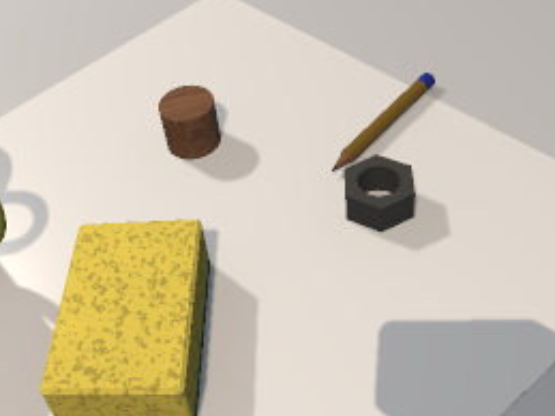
What's the depth of pixel x=71, y=303 in this frame? Reply in plain English.
The range from the camera to pixel x=71, y=303 is 0.417 m.
What distance is the sponge at x=131, y=329 from the camera at? Reply in plain English.
From where the picture was taken, the sponge at x=131, y=329 is about 0.403 m away.
For this image, determine the depth of the pen at x=384, y=121. Reply in plain English.
Seen from the camera, the pen at x=384, y=121 lies at a depth of 0.536 m.
Need depth of pixel x=363, y=346 from the camera. Reply in plain English.
The estimated depth of pixel x=363, y=346 from the camera is 0.433 m.
How far away does pixel x=448, y=76 sit from the point where this was shot? Reply in plain English.
From the lens, pixel x=448, y=76 is about 0.576 m away.
How far off is the nut at x=380, y=181 from whoever took this picture? Reply in plain English.
The distance from the camera to the nut at x=380, y=181 comes out to 0.501 m.
Report the depth value at the cylinder at x=189, y=121. Reply in plain English.
From the lens, the cylinder at x=189, y=121 is about 0.516 m away.
